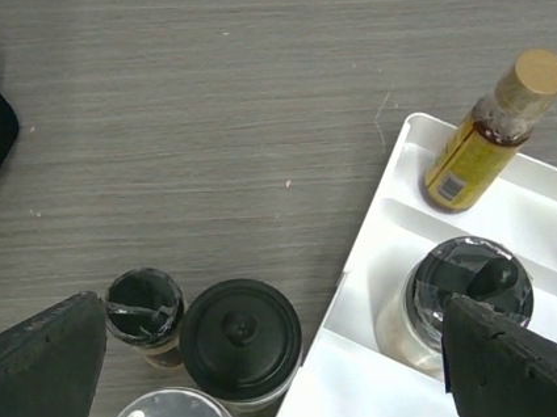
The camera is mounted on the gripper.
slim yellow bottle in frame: Yes.
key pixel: Not found.
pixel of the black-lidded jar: <242, 337>
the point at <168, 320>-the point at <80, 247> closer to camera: The point at <168, 320>.
